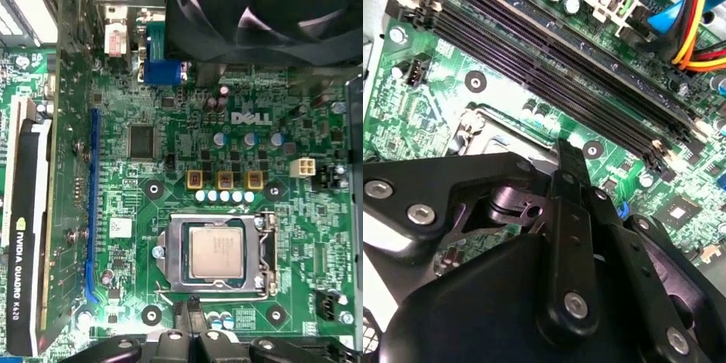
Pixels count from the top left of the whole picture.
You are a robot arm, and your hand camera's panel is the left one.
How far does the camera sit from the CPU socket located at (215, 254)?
About 17.7 cm.
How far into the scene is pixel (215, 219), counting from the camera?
About 18.1 cm.
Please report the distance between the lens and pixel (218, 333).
About 10.4 cm.
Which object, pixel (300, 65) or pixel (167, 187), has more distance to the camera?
Pixel (167, 187).
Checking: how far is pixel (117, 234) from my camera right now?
About 17.8 cm.
